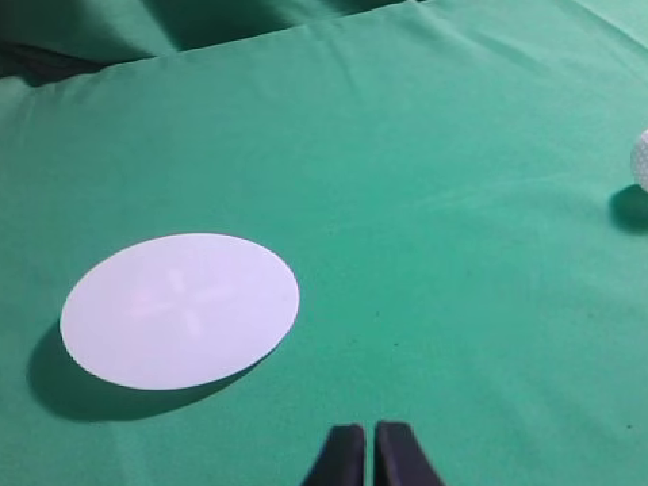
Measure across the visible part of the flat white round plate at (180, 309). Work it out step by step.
Actual size ≈ 11.8 cm
Edge pixels: (63, 337), (298, 285)
Size in the image = √((298 - 63)² + (337 - 285)²) = 241 px
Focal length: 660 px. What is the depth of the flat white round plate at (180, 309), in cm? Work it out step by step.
Distance = focal length · actual size / size in the image = 660 · 11.8 / 241 = 32.3 cm
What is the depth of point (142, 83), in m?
0.610
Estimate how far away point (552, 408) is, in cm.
27.4
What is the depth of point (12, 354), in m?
0.345
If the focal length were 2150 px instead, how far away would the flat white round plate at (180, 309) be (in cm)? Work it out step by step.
Distance = focal length · actual size / size in the image = 2150 · 11.8 / 241 = 105.3 cm
